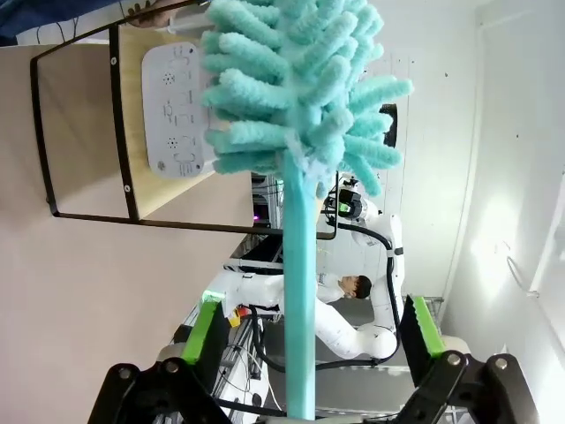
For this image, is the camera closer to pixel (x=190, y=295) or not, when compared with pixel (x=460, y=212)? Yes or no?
Yes
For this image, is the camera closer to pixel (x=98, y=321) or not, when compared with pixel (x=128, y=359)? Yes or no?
Yes
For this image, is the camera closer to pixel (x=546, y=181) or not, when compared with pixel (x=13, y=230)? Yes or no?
No
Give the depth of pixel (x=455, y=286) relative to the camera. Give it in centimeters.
355.1 centimeters
